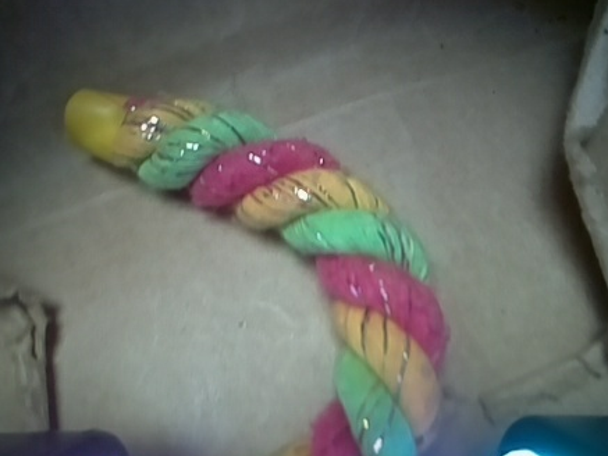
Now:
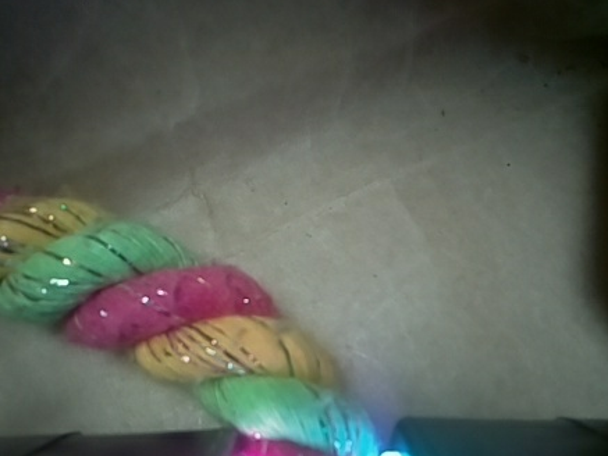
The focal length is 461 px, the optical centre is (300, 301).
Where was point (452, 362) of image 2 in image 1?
[419, 237]
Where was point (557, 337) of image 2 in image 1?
[508, 228]
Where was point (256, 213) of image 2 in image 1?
[280, 111]
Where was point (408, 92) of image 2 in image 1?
[414, 26]
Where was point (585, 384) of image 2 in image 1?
[526, 267]
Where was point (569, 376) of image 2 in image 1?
[514, 259]
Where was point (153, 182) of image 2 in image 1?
[204, 81]
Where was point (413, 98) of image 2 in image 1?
[418, 31]
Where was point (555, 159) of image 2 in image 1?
[533, 91]
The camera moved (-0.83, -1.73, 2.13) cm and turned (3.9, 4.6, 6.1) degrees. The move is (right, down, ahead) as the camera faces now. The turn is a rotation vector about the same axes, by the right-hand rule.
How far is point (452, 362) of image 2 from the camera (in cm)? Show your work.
Same point in image 1: (419, 237)
Lens distortion: small
Without the rotation = (419, 237) rotated by (-3.9, -4.6, -6.1) degrees = (374, 259)
Parallax in y = 259 - 362 = -103 px
Pixels from centre = 259 - 301 = -42 px
Depth = (focal length · move down - pixels from centre · move ahead) / parallax = (461 · (-1.73) - (-42) · 2.13) / (-103) = (-797.53 - (-89.46)) / (-103) = -708.07 / (-103) = 6.9 cm
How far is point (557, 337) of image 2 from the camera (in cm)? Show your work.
Same point in image 1: (508, 228)
Lens distortion: small
Without the rotation = (508, 228) rotated by (-3.9, -4.6, -6.1) degrees = (456, 243)
Parallax in x = 456 - 557 = -101 px
Pixels from centre = 456 - 300 = 156 px
Depth = (focal length · move right - pixels from centre · move ahead) / parallax = (461 · (-0.83) - 156 · 2.13) / (-101) = (-382.63 - 332.28) / (-101) = -714.91 / (-101) = 7.1 cm
